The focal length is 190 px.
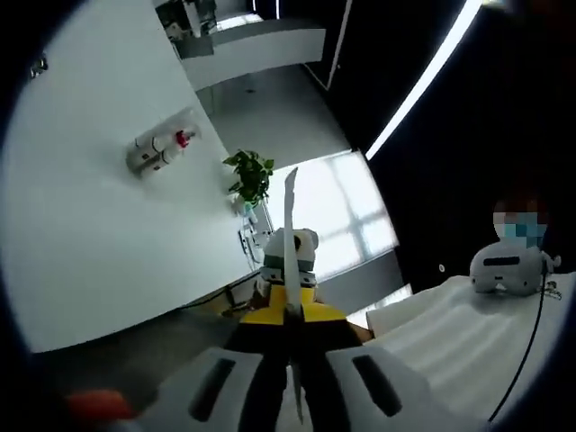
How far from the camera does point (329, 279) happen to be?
2.540 m

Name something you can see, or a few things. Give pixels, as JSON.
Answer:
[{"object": "white table", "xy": [99, 233]}]

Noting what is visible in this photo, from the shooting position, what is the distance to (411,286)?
8.497 feet

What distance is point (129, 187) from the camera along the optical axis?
27.8 cm

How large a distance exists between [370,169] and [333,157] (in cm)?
65.2

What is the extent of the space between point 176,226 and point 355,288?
263.3cm

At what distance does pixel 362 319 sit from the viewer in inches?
96.26

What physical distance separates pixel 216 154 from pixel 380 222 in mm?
2501

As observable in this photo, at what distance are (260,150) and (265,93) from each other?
1251 millimetres

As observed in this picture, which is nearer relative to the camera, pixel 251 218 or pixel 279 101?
pixel 251 218

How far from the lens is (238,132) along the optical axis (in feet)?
9.141

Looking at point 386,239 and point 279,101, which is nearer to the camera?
point 386,239

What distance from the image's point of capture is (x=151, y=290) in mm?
267

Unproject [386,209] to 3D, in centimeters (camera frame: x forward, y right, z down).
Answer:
(278.2, 153.0, -11.4)

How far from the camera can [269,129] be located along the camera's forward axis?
283.3cm

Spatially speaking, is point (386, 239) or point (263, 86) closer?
point (386, 239)

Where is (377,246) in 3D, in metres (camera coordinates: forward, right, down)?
(2.677, 1.322, 0.456)

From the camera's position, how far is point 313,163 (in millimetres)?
2857
